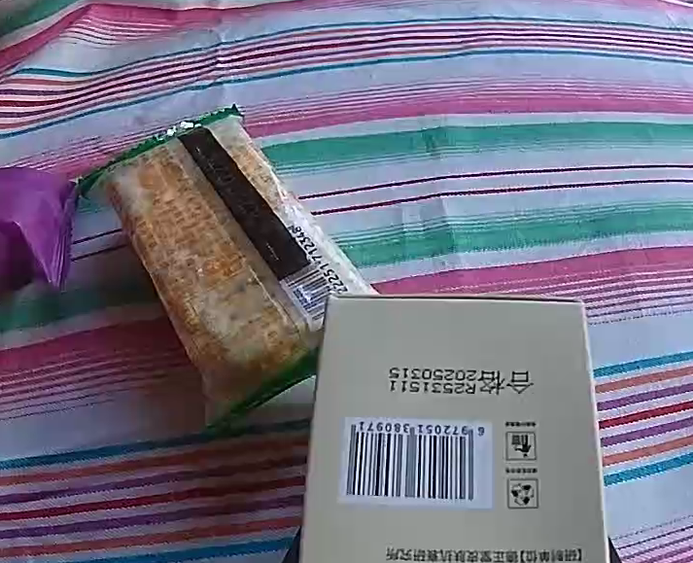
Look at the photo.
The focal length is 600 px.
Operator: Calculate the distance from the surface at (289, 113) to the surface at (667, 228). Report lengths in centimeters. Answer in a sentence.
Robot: The actual distance between the surface at (289, 113) and the surface at (667, 228) is close to 14 cm.
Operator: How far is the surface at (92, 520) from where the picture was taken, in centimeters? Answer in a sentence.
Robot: The distance from the camera to the surface at (92, 520) is 14 cm.
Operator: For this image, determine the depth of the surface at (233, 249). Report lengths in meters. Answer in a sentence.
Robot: Looking through the camera, the surface at (233, 249) is about 0.16 m away.
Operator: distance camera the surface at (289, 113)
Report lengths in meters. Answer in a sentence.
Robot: The estimated depth of the surface at (289, 113) from the camera is 0.22 m.
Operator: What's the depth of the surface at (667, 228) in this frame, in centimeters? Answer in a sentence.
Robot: The distance from the camera to the surface at (667, 228) is 18 cm.
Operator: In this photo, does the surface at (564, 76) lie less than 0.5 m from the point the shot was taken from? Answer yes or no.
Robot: Yes.
